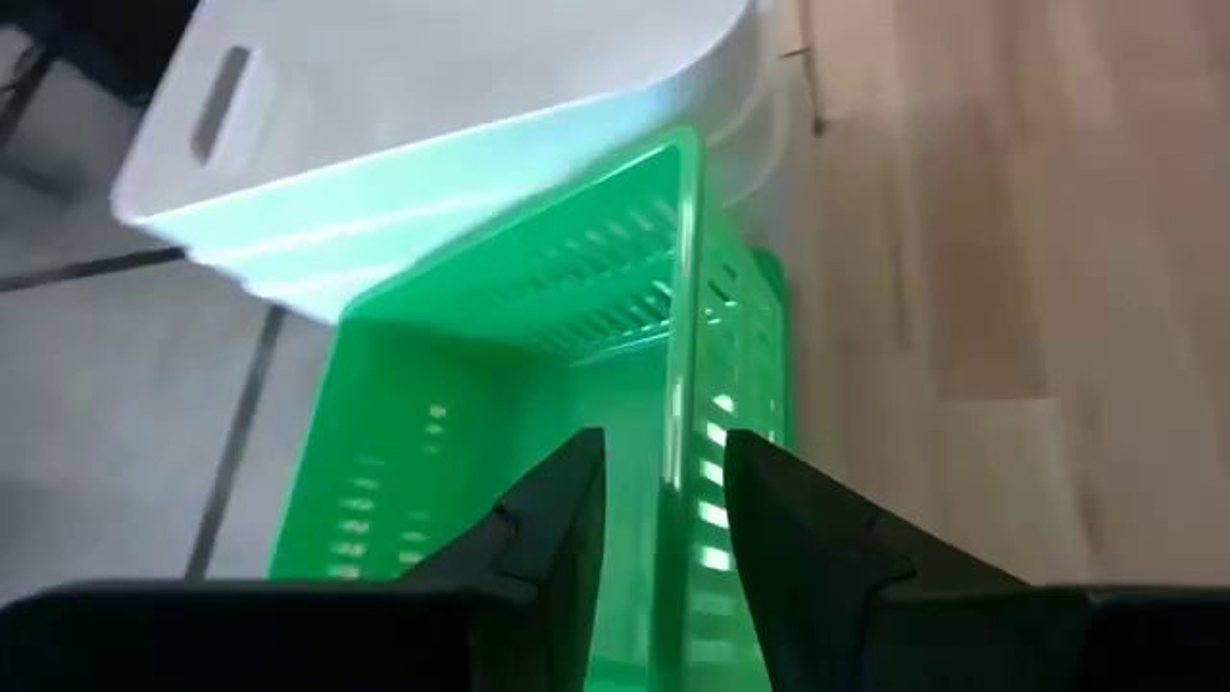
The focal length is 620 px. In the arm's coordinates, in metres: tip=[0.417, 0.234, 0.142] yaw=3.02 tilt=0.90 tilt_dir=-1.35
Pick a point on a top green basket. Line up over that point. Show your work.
Top green basket: pixel (498, 385)
Going straight down, the gripper lands at: (677, 459)
Gap right in the image ≈ -0.104 m
Gap up in the image ≈ 0.071 m
Image right, in the arm's axes = (cos(yaw), sin(yaw)) = (cos(3.02), sin(3.02)) = (-0.993, 0.121)
Image up, in the arm's axes = (-sin(yaw), cos(yaw)) = (-0.121, -0.993)
Move = gap right × image right + gap up × image up = -0.104 × (-0.993, 0.121) + 0.071 × (-0.121, -0.993) = (0.095, -0.083) m
Goal = tip + move = (0.417, 0.234) + (0.095, -0.083) = (0.512, 0.151) m
Length of the move = √(0.095² + (-0.083)²) = 0.126 m
Lined up already (within 0.02 m)? 0.126 ≥ 0.02, so no
